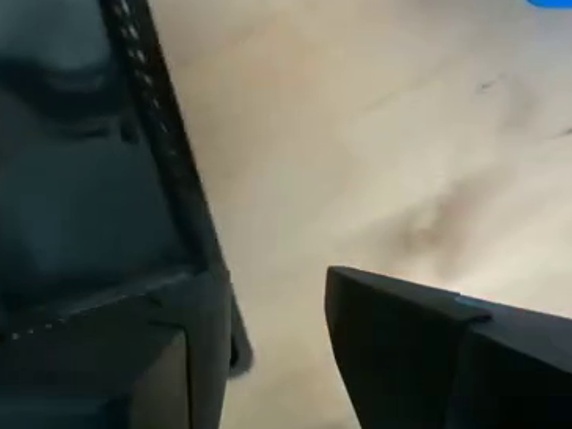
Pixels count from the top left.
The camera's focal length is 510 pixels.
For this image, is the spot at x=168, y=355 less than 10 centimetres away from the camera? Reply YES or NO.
YES.
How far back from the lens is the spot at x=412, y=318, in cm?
7.3 centimetres.
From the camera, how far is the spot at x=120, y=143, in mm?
187 millimetres.
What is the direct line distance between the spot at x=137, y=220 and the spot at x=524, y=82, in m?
0.169 metres.
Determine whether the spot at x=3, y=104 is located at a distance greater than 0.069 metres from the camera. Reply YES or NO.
YES.
